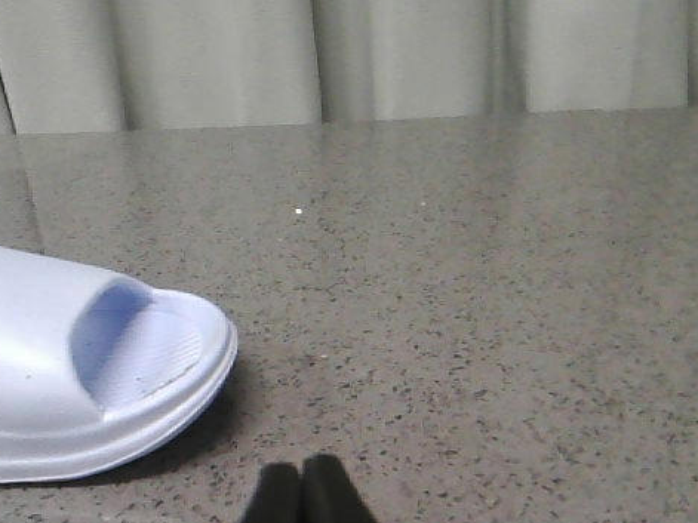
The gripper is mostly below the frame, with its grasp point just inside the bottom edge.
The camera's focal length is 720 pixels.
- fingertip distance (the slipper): 13.5 cm.
